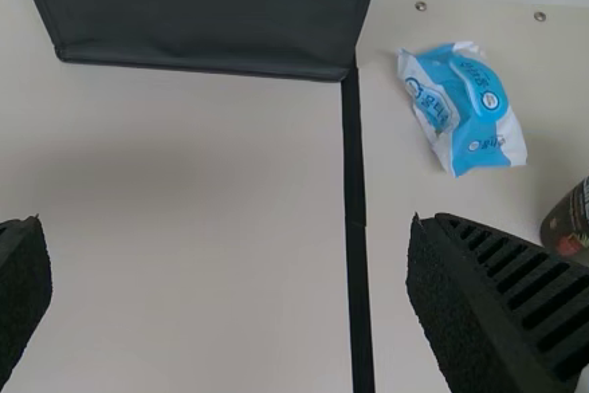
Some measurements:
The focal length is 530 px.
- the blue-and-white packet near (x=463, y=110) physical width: 81 millimeters.
